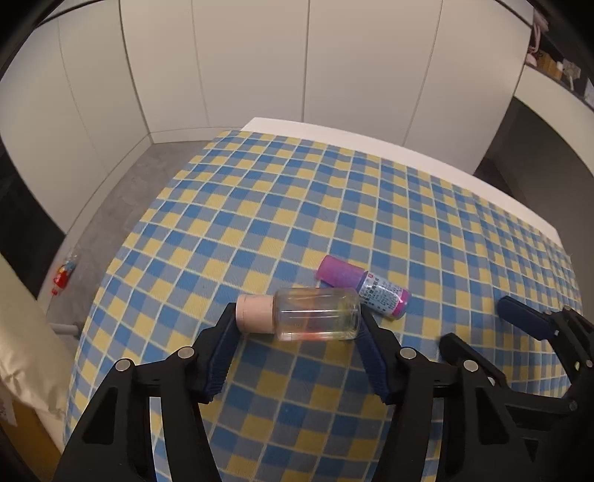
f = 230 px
For the log: distance between the blue-and-yellow checked cloth at pixel 260,208 and the white tabletop at pixel 334,135? Don't use digits.
=> five inches
the depth at the small pink-capped bottle at pixel 366,287? Don't use digits.
=> five inches
Which sits closer to the camera, the blue-and-yellow checked cloth at pixel 260,208 or the white tabletop at pixel 334,135, in this frame?
=> the blue-and-yellow checked cloth
Looking at this photo, what's the depth of the spot at 159,105? Don't use digits.
=> thirty-three inches
quick check: the spot at 235,137 or the spot at 258,424 closer to cam?
=> the spot at 258,424
